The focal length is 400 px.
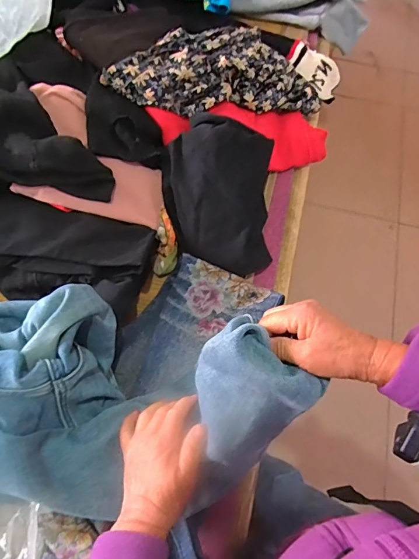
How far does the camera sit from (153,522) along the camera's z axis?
0.371 meters

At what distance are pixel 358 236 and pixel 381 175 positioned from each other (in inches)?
12.52

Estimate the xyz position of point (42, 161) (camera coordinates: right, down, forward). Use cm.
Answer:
(-23.5, -16.7, 56.8)

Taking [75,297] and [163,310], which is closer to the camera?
[75,297]

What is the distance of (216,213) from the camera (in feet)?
2.001

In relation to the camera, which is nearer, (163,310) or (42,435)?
(42,435)

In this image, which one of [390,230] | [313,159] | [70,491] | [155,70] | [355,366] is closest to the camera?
[355,366]

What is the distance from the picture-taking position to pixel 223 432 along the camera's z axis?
0.380 meters

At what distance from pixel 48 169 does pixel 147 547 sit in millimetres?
482

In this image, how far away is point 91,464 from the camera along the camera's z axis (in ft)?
1.474

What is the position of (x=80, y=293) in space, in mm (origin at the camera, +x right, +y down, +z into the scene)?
(-151, 17, 471)

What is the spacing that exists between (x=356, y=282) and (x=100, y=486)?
126.4 cm

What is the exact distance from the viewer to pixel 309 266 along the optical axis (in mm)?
1555

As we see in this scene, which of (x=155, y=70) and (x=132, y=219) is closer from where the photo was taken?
(x=132, y=219)

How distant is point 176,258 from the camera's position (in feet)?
2.091

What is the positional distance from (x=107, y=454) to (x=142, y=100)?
54.6cm

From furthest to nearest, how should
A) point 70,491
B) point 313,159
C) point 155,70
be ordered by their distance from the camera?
point 313,159 > point 155,70 > point 70,491

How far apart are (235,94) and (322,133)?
17.7 cm

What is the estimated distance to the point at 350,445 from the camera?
4.054 ft

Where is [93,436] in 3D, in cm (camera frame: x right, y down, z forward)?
(-13.2, 17.9, 46.0)

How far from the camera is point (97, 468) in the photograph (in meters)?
0.450

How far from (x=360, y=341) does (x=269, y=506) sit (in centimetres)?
59.1

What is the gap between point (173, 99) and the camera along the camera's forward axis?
0.682 meters
